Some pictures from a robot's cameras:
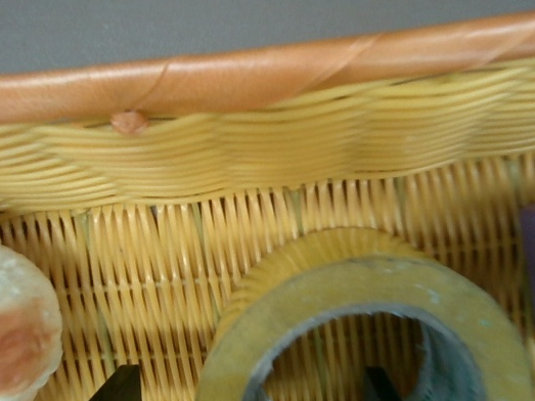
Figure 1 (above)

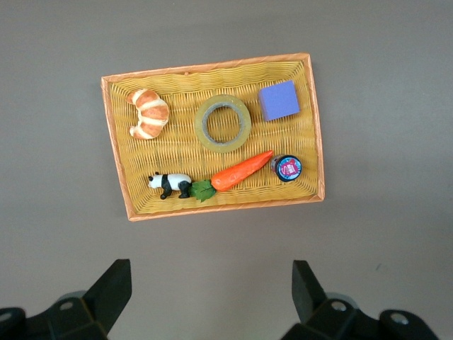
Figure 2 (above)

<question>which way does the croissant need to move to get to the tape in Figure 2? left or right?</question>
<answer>Right.</answer>
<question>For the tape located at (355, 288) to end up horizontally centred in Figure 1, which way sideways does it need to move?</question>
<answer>Left.</answer>
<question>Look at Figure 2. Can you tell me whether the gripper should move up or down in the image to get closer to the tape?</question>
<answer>Up.</answer>
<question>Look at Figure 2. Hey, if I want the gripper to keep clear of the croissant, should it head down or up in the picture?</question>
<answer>Down.</answer>
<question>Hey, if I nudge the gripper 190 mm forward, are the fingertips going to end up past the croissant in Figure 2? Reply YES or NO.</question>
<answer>NO.</answer>
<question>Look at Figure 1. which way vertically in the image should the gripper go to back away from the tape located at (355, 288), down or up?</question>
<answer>Down.</answer>
